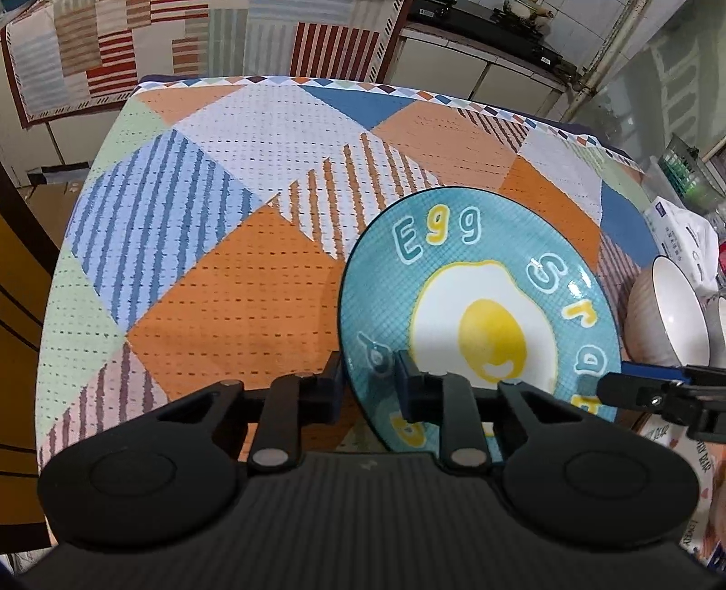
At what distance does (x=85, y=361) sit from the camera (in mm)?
142

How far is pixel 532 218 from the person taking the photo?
0.23 m

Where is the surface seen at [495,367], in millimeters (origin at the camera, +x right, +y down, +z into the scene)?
(80, 52, 195)

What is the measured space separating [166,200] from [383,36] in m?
0.96

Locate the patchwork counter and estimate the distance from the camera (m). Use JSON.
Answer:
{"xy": [236, 309], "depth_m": 0.183}

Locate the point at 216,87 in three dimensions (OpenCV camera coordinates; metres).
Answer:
(-0.149, -0.193, 0.271)

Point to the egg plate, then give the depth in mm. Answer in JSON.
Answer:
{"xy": [480, 317], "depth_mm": 209}

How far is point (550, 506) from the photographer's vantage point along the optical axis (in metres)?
0.04

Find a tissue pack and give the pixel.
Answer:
[681,240]

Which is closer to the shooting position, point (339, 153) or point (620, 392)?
point (620, 392)

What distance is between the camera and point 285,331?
18.5cm

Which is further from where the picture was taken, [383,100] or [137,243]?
[383,100]

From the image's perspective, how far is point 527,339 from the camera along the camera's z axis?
21.0 cm

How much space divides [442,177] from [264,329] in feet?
0.64

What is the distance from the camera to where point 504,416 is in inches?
3.33

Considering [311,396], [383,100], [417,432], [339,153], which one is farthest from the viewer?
[383,100]

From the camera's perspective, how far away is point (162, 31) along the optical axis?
64.3 centimetres

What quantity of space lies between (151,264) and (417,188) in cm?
20.3

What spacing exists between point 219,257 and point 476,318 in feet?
0.54

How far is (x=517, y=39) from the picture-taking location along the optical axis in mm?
906
